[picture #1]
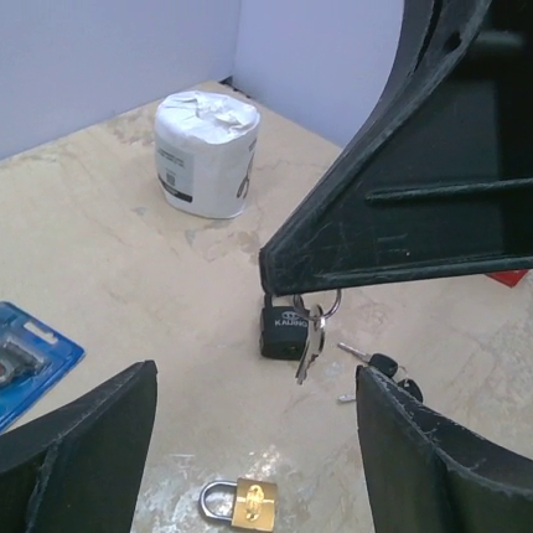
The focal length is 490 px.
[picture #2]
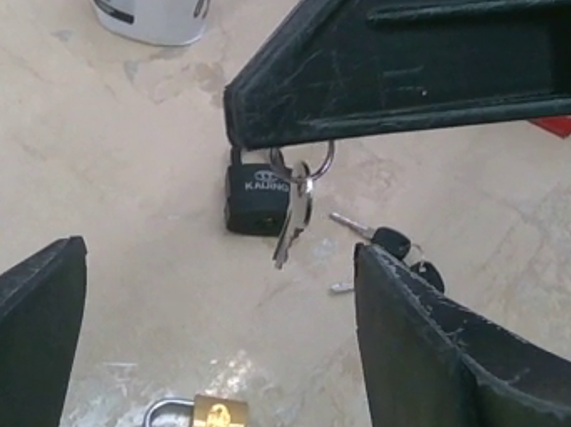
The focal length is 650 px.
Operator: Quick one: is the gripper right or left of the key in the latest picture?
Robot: Left.
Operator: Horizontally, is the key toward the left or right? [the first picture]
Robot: Right.
